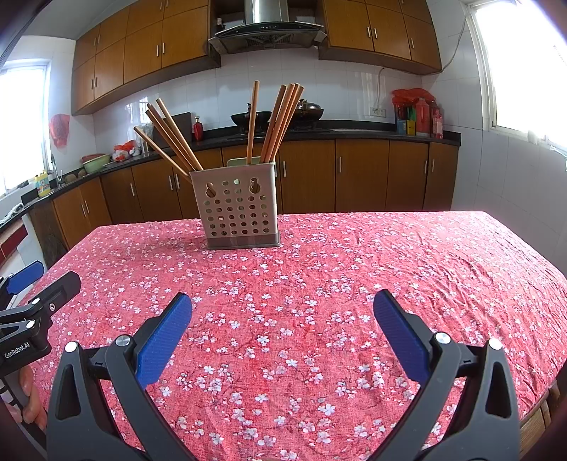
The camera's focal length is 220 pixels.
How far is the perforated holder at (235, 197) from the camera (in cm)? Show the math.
Actual span ≈ 12.9 cm
Edges: (198, 210), (276, 204)
Span in pixels = √((276 - 198)² + (210 - 204)²) = 78 px
Depth = focal length · actual span / span in pixels = 220 · 12.9 / 78 = 36.4 cm
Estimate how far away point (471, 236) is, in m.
0.355
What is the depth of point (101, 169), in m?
1.402
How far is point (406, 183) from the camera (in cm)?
148.9
